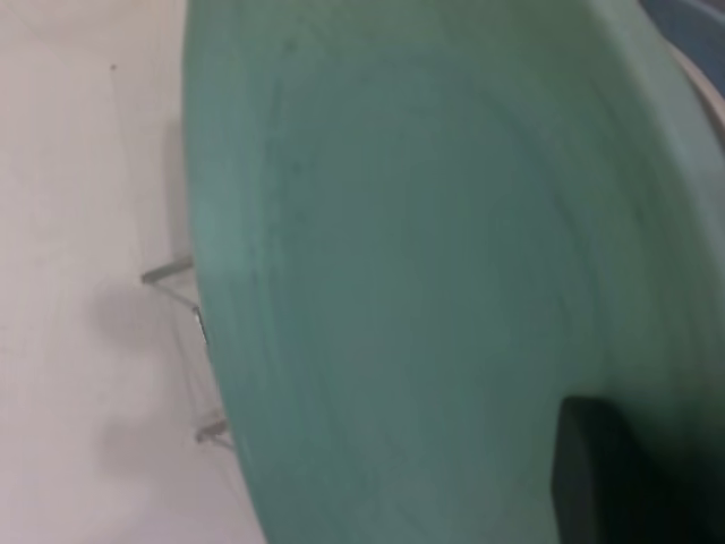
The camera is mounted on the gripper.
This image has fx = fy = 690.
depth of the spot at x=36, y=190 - 13.1 in
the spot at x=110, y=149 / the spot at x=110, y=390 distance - 4.7 in
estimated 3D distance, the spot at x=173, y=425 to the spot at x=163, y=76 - 7.1 in
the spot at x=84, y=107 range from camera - 13.5 in
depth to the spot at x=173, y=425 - 14.0 in
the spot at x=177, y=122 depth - 14.1 in
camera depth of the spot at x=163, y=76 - 14.0 in
